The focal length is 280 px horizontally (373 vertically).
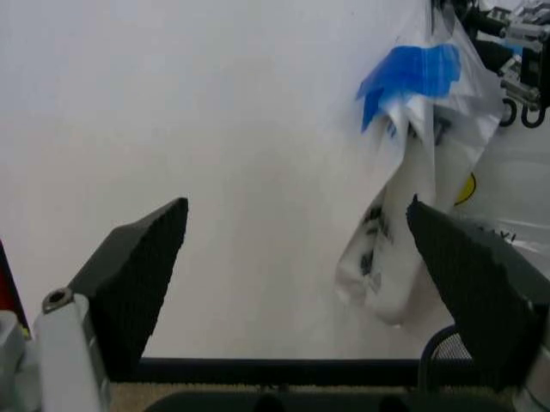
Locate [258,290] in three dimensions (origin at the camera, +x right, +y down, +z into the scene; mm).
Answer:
(-31, 124, 552)

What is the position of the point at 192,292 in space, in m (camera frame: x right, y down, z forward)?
(-0.164, 0.129, 0.558)

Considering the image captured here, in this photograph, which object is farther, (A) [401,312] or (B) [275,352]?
(B) [275,352]

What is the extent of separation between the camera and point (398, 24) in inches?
16.73

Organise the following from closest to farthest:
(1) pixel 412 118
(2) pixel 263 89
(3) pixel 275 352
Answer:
(1) pixel 412 118 < (2) pixel 263 89 < (3) pixel 275 352

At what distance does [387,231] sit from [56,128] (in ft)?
1.899

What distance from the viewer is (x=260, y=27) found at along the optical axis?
430 mm

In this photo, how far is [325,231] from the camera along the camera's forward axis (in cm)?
51.6

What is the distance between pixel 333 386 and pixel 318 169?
14.30 inches

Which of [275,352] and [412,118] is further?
[275,352]

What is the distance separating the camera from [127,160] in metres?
0.490

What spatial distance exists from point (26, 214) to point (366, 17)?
0.659 m

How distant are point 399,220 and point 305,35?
0.859ft

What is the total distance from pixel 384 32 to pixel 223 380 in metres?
0.589

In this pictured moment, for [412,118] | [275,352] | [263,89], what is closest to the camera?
[412,118]

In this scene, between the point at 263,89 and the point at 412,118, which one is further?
the point at 263,89

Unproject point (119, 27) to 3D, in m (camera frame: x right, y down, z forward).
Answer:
(-0.243, -0.211, 0.433)

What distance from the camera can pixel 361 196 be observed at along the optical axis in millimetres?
495

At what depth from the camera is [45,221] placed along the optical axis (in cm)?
52.5

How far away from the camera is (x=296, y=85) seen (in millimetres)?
450

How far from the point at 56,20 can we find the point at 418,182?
1.924 ft

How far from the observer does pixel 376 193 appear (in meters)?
0.407

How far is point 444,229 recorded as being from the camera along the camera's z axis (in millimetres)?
98
